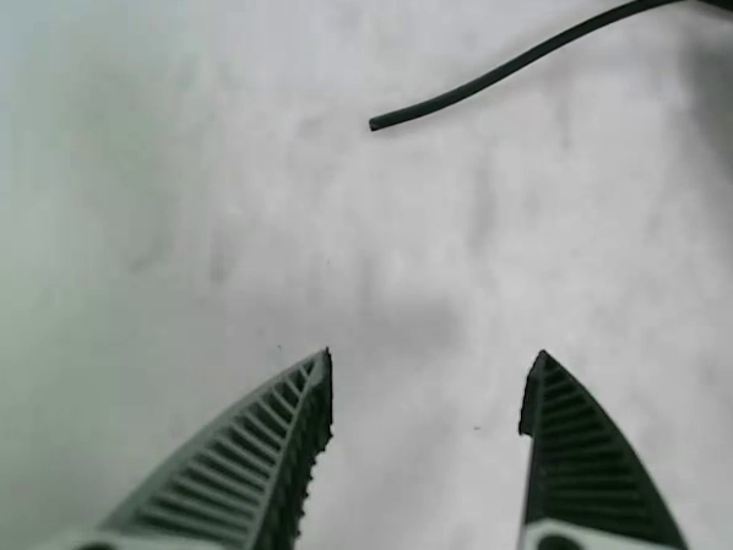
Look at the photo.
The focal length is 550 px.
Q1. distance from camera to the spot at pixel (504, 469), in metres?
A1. 0.150 metres

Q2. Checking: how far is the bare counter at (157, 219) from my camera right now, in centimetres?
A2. 17.2 centimetres

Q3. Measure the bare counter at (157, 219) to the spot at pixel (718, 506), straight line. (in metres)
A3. 0.174 metres

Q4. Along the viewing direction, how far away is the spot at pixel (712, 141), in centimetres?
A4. 14.5 centimetres

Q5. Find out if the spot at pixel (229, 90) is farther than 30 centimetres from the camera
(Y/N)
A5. N

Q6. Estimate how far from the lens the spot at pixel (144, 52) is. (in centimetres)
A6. 17.6 centimetres

